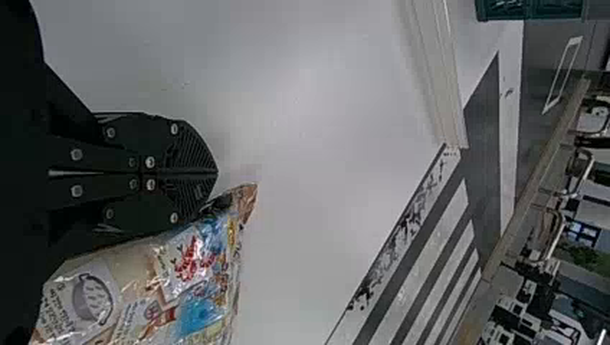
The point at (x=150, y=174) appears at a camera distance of 17.3 cm.
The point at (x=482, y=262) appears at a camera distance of 511.7 cm.
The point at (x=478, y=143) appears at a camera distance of 304.3 cm.
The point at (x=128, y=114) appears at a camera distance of 16.3 cm.
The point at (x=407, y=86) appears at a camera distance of 38.8 cm.
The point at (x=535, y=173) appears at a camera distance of 585.4 cm.
